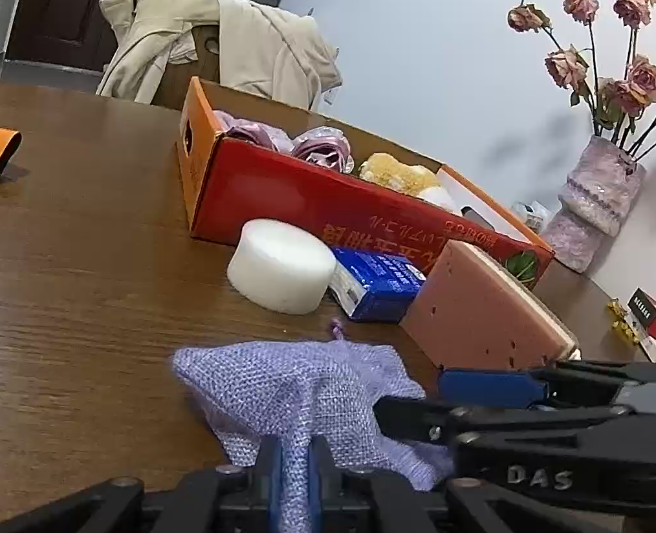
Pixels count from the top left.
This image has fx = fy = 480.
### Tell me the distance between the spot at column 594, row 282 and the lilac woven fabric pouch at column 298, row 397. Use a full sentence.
Measured in 3D, the distance from the spot at column 594, row 282 to the lilac woven fabric pouch at column 298, row 397 is 830 mm.

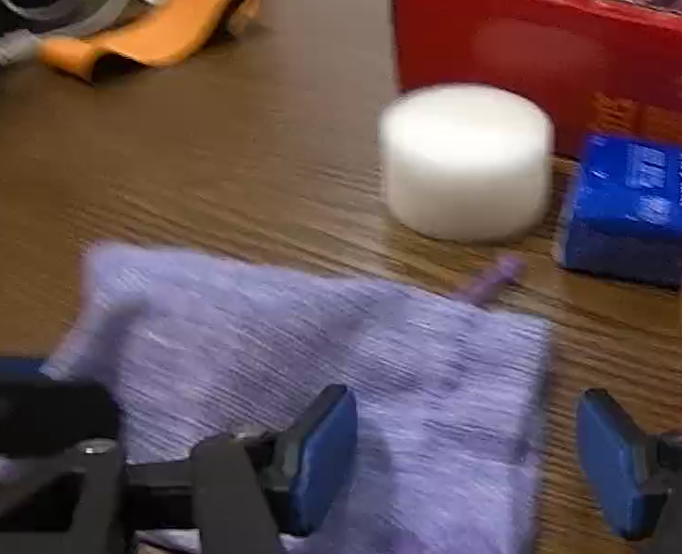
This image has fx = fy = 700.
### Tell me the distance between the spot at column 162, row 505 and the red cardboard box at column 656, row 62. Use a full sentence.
Measured in 3D, the distance from the spot at column 162, row 505 to the red cardboard box at column 656, row 62 is 207 mm.

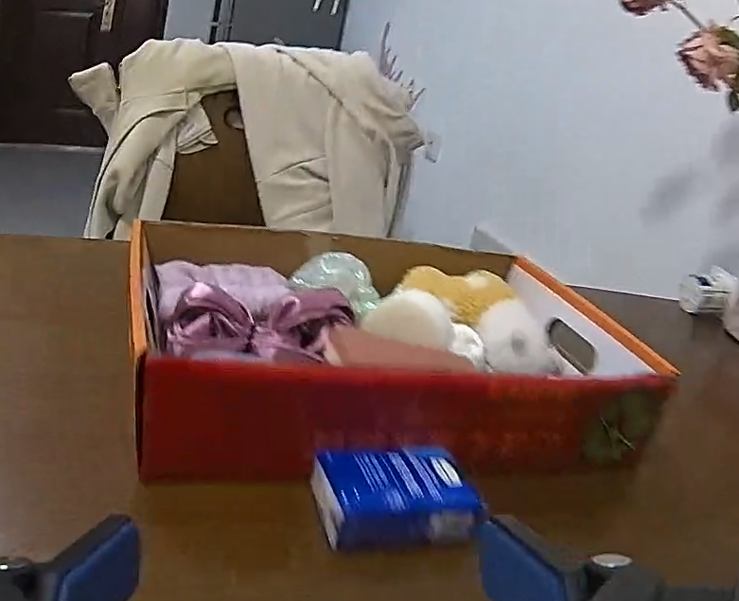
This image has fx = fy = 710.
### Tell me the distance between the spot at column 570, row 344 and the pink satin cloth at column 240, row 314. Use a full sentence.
Measured in 3D, the distance from the spot at column 570, row 344 to the pink satin cloth at column 240, row 314 is 254 mm.

